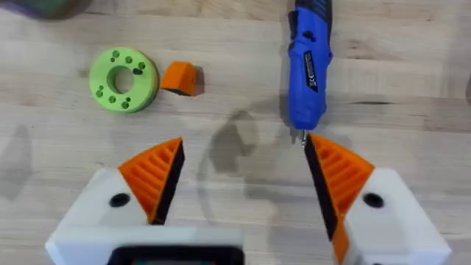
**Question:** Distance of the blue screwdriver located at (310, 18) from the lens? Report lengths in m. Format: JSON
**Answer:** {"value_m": 0.33}

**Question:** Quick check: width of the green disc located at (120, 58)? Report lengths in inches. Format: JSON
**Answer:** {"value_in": 4}

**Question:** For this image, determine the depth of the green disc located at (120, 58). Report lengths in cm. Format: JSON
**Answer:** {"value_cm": 36}

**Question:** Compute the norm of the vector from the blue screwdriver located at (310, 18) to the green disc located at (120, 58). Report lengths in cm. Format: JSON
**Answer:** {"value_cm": 25}

